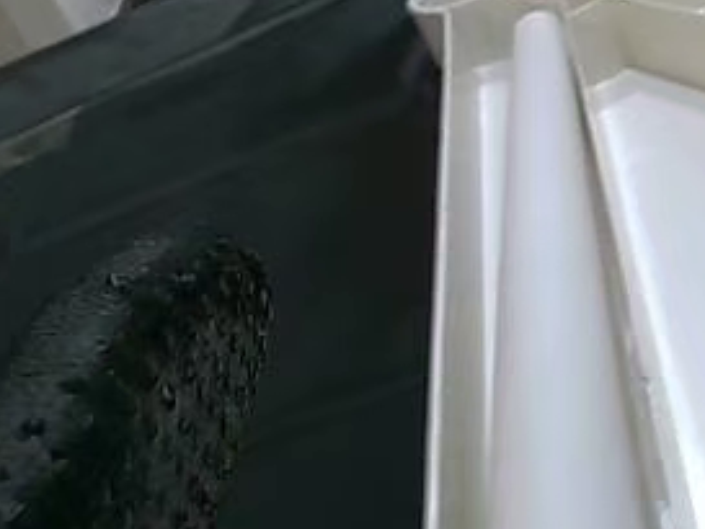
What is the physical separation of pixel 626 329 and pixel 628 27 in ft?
0.448

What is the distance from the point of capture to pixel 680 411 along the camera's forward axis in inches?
8.39

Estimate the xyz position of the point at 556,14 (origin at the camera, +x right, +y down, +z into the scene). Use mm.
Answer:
(70, -86, 351)

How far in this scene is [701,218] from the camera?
25.7cm

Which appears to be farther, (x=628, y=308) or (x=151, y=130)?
(x=151, y=130)

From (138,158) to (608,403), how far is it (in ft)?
1.159

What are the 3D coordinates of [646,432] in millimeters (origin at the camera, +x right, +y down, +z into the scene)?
(61, 35, 214)

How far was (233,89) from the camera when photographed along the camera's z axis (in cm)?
51.7

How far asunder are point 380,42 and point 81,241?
6.23 inches

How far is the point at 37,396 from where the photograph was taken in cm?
7.4

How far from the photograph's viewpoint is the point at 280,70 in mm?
511

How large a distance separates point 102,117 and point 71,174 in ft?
0.190

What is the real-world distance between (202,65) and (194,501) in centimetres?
49.6

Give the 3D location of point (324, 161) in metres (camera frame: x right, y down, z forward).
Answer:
(-0.010, -0.040, 0.413)

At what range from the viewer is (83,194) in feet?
1.608

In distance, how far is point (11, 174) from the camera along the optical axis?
55.0 cm

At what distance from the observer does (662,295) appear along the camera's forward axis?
24.2 cm

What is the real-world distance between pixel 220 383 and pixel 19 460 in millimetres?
28

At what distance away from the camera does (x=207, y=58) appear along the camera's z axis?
57.1 centimetres
